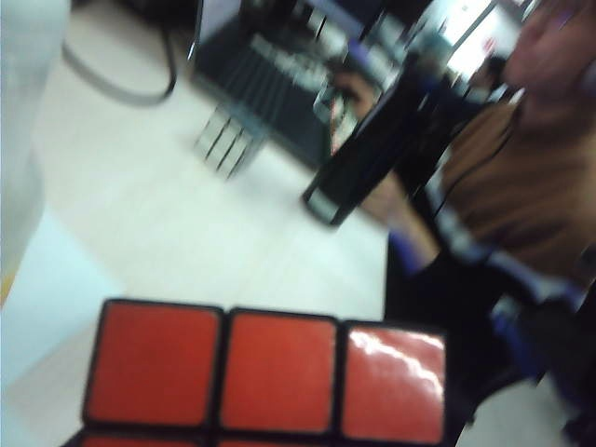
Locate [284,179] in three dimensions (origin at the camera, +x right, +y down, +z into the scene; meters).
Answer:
(-0.032, -0.067, 0.619)

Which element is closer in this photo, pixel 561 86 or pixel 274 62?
pixel 561 86

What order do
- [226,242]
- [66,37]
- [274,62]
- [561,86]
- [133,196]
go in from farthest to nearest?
1. [274,62]
2. [561,86]
3. [66,37]
4. [226,242]
5. [133,196]

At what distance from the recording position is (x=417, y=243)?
72.4 cm

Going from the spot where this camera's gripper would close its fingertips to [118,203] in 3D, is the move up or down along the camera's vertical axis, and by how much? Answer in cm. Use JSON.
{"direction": "up", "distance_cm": 5.7}

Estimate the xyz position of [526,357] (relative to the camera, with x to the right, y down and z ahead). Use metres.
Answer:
(0.167, 0.100, 0.321)

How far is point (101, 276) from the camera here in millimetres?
313

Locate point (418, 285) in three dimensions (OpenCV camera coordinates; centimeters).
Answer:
(19.5, 10.6, 73.5)

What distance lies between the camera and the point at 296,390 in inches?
2.97

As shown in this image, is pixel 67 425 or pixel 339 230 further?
pixel 339 230

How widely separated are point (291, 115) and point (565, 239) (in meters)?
0.488

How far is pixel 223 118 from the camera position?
497 mm

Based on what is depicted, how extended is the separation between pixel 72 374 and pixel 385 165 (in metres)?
0.400

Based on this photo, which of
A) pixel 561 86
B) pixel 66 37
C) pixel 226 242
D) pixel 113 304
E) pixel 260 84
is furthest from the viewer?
pixel 260 84

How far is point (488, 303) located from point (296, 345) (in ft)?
2.301

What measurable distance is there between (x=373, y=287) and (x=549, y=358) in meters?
0.280

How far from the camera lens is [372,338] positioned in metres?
0.082

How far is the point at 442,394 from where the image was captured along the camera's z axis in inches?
3.12

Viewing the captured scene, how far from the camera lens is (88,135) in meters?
0.409

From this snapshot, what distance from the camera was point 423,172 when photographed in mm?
913

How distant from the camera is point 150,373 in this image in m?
0.074

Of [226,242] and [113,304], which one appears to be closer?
[113,304]

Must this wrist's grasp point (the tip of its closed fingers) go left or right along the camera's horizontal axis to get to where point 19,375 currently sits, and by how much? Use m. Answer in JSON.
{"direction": "left", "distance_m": 0.151}

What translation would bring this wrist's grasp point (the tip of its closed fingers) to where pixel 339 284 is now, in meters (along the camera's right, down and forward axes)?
(0.050, 0.035, 0.418)

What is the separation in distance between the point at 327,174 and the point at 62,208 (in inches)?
12.67

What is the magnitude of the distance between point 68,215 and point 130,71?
29.1 centimetres

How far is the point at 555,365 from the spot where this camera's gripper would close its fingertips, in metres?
0.276
